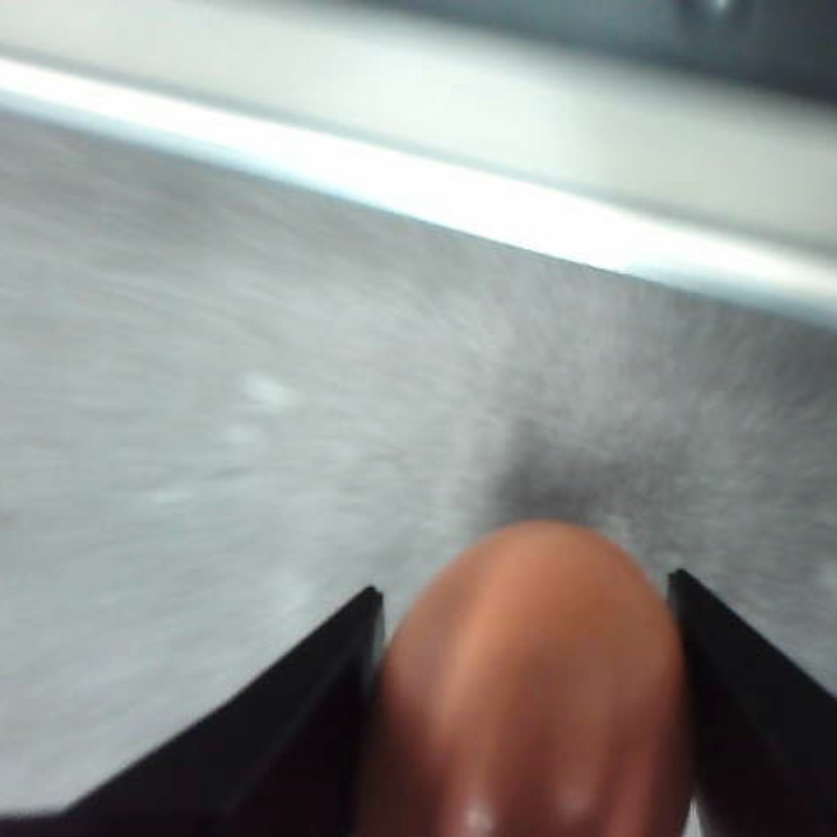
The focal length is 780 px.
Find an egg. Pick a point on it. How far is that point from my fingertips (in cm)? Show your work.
Where the fingertips would meet: at (525, 604), depth ≈ 12.3 cm
Egg: at (530, 710), depth ≈ 8.0 cm
Ahead = object depth - fingertip depth = 8.0 - 12.3 = -4.3 cm
Right of the fingertips ≈ 0.0 cm
Down from the fingertips ≈ 0.0 cm
Straight-line distance = sqrt(ahead^2 + right^2 + down^2) = sqrt((-4.3)^2 + 0.0^2 + 0.0^2) = 4.3 cm
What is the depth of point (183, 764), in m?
0.074
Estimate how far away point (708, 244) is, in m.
0.130
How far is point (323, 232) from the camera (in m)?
0.171
